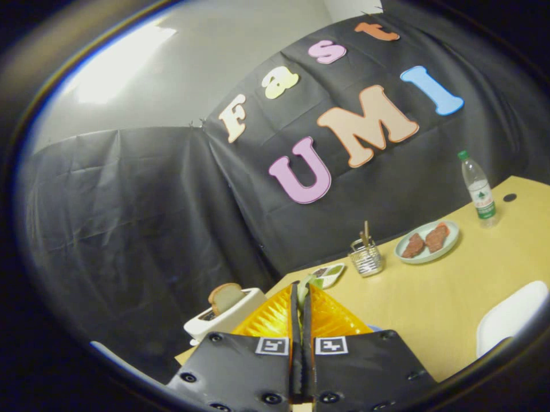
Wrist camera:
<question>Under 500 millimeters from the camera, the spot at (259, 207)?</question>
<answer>No.</answer>
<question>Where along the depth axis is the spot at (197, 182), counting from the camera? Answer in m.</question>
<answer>1.057 meters.</answer>
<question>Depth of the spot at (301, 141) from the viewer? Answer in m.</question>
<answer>0.892 meters.</answer>
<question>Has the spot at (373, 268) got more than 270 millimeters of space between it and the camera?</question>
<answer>Yes.</answer>
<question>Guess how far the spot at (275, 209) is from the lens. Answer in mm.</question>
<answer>1063 millimeters.</answer>
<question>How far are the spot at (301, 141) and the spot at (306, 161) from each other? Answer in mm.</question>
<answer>121 millimeters.</answer>
